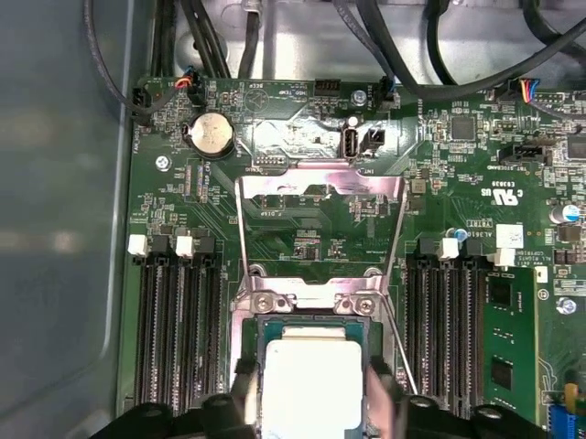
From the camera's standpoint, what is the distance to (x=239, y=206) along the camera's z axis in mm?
162

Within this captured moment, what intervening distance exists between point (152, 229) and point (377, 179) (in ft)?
0.362

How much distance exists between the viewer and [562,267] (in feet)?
0.568

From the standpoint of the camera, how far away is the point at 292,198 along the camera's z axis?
6.89 inches

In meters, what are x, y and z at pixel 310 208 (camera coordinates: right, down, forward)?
(0.009, -0.007, 0.175)

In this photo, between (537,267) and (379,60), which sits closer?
(379,60)

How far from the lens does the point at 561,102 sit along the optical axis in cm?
18.0

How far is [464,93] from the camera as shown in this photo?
172 mm

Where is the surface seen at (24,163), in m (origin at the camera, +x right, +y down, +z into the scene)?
(-0.079, -0.018, 0.107)

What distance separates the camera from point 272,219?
17.4 centimetres

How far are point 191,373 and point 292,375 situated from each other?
0.153ft

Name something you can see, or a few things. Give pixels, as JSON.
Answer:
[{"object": "cpu cover", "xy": [320, 174]}]

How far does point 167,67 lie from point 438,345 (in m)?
0.196

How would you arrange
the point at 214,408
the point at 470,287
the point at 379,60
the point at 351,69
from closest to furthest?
the point at 214,408 → the point at 379,60 → the point at 470,287 → the point at 351,69

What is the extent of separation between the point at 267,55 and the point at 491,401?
0.200m

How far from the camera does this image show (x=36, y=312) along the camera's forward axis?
0.116 metres

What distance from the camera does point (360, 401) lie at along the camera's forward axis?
0.524 feet

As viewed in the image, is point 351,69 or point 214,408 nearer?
point 214,408
